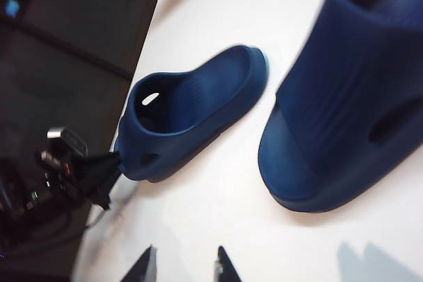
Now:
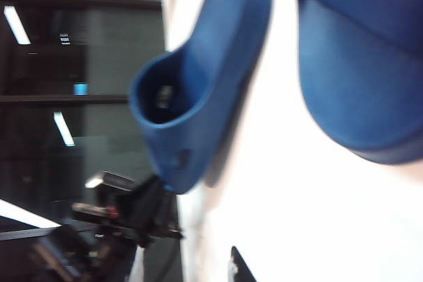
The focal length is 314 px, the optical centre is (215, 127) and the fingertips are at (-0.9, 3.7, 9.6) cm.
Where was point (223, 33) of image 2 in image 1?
[221, 90]
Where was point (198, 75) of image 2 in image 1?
[187, 105]
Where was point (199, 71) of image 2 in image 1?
[189, 103]
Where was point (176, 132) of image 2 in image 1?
[156, 140]
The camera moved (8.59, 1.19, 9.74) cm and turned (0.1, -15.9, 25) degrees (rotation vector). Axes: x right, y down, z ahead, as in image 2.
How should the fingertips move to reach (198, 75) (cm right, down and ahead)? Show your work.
Match in image 1: (187, 105)
Lens distortion: small
Corrected for the turn = (187, 105) rotated by (-0.1, 15.9, -25) degrees = (265, 100)
Parallax in x = 265 - 198 = 67 px
Pixels from centre = 265 - 215 = 50 px
Depth = (focal length * move right - pixels from centre * move ahead) / parallax = (314 * 8.59 - 50 * 9.74) / 67 = (2697.26 - 487) / 67 = 2210.26 / 67 = 33.0 cm
Right of the camera = (x - centre x) * depth / focal length = (198 - 215) * 33.0 / 314 = -1.8 cm
Down from the camera = (y - centre y) * depth / focal length = (75 - 127) * 33.0 / 314 = -5.5 cm
Offset = (right, down, depth) - fingertips = (-1.8, -5.5, 33.0) - (-0.9, 3.7, 9.6) = (-0.9, -9.2, 23.4) cm
Is that point where the fingertips would close? no
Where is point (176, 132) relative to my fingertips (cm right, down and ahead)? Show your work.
Match in image 1: (156, 140)
Lens distortion: small
Corrected for the turn = (156, 140) rotated by (-0.1, 15.9, -25) degrees = (252, 145)
Parallax in x = 252 - 176 = 76 px
Pixels from centre = 252 - 215 = 37 px
Depth = (focal length * move right - pixels from centre * move ahead) / parallax = (314 * 8.59 - 37 * 9.74) / 76 = (2697.26 - 360.38) / 76 = 2336.88 / 76 = 30.7 cm
Right of the camera = (x - centre x) * depth / focal length = (176 - 215) * 30.7 / 314 = -3.8 cm
Down from the camera = (y - centre y) * depth / focal length = (132 - 127) * 30.7 / 314 = 0.5 cm
Offset = (right, down, depth) - fingertips = (-3.8, 0.5, 30.7) - (-0.9, 3.7, 9.6) = (-2.9, -3.2, 21.1) cm
Is that point where the fingertips would close? no
